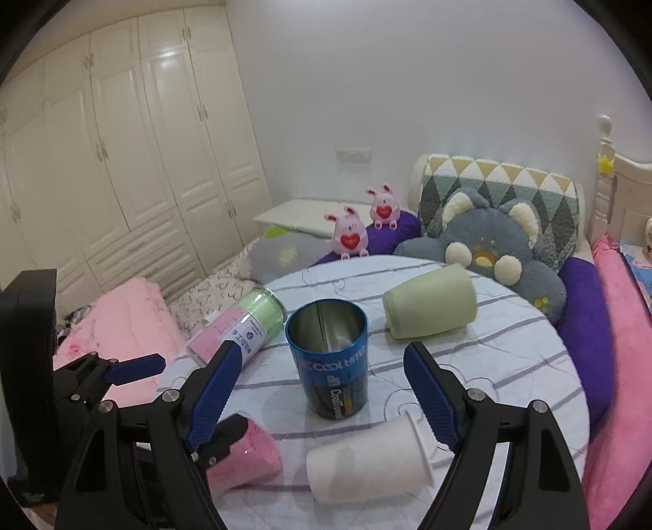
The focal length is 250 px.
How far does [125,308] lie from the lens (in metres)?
0.873

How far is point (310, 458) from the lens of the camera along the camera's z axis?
0.515ft

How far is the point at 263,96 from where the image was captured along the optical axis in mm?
1466

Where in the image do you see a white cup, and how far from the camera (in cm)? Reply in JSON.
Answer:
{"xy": [369, 467], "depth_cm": 13.4}

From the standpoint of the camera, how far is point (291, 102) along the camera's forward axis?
135.7cm

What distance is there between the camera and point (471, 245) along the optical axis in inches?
28.07

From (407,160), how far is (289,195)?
3.440 feet

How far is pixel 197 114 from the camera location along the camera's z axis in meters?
1.403

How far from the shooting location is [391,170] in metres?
1.190

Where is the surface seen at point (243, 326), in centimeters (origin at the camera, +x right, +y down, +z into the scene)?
(-9.5, 5.7, 28.9)

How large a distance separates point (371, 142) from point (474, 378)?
1.270 m

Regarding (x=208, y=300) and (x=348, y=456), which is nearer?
(x=348, y=456)

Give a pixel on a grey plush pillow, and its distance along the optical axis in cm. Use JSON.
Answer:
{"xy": [489, 249], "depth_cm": 66.9}

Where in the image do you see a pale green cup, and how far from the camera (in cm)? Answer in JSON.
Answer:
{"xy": [432, 306], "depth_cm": 26.2}

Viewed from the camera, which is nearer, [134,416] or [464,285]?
[134,416]

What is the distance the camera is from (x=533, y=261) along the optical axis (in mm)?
581

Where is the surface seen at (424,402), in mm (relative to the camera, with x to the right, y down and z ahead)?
(44, 52, 91)

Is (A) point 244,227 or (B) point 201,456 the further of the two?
(A) point 244,227

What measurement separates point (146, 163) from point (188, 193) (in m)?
0.407

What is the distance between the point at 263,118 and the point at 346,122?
2.619 feet
